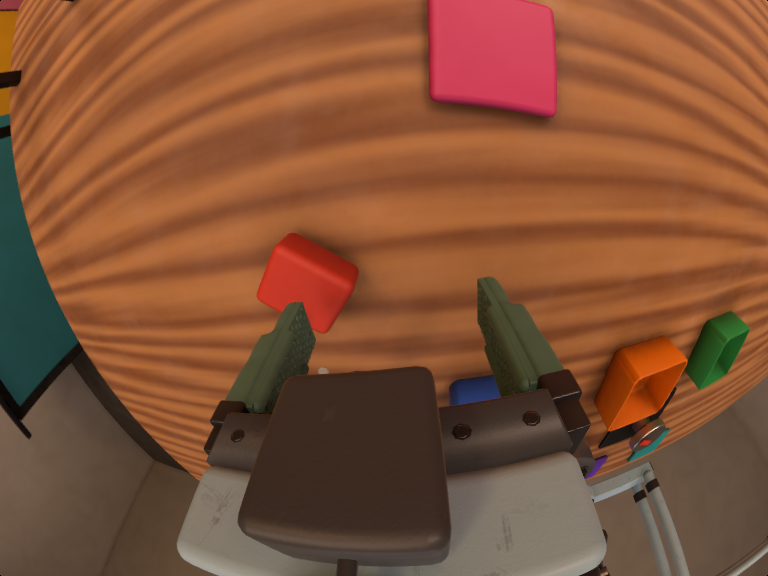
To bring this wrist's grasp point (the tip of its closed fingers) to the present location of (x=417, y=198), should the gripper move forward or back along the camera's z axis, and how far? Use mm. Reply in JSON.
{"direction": "forward", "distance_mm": 27}

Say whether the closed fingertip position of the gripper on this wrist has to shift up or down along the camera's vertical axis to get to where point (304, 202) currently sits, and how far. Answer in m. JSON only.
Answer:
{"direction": "up", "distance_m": 0.073}

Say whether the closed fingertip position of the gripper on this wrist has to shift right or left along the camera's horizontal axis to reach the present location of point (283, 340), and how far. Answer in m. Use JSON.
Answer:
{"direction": "left", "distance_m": 0.050}

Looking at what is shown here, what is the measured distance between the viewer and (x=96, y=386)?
1.904 metres

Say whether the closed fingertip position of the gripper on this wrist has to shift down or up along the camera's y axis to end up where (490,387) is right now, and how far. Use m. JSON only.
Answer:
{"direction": "down", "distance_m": 0.078}

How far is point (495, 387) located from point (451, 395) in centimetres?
4.1

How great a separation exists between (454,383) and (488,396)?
36 millimetres

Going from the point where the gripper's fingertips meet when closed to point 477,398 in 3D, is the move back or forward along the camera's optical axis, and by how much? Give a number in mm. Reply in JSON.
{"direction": "forward", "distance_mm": 76}

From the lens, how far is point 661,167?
14.8 centimetres

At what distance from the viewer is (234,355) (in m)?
0.268

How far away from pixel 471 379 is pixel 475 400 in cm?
2.6

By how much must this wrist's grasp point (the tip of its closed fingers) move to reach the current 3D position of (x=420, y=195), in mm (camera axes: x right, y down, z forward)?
(20, -74, 26)

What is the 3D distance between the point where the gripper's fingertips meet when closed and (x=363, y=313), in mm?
77

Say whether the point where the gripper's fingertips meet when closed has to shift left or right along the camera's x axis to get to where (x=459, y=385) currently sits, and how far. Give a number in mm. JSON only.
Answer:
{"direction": "right", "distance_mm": 66}

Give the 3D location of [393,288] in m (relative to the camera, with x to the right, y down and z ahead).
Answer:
(0.007, 0.000, 0.219)

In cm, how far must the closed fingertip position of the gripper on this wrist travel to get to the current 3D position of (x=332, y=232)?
7.9

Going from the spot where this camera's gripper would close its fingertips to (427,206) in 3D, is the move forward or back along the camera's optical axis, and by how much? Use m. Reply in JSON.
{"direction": "forward", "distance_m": 0.030}

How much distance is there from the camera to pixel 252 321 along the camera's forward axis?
24.4 cm

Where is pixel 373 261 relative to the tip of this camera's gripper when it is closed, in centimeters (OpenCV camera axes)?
(-1.2, -3.2, 5.1)

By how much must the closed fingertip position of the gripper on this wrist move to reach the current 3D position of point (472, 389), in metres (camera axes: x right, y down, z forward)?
(0.077, 0.079, 0.086)
